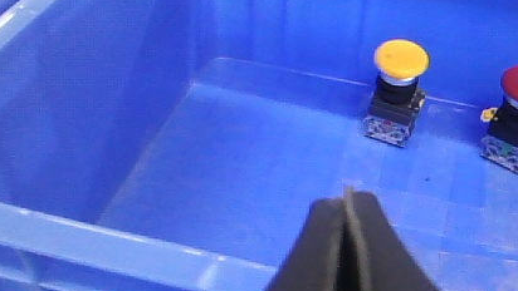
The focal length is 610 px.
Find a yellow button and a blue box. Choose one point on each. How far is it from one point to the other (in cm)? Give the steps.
Yellow button: pixel (402, 59), depth: about 42.0 cm
Blue box: pixel (145, 128), depth: about 42.8 cm
Difference across the image: about 18.4 cm
Depth difference = 42.8 - 42.0 = 0.8 cm
Total distance = sqrt(difference across the image^2 + depth difference^2) = sqrt(18.4^2 + 0.8^2) = 18.4 cm
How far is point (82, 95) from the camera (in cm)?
34.5
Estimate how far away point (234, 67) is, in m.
0.518
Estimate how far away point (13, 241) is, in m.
0.206
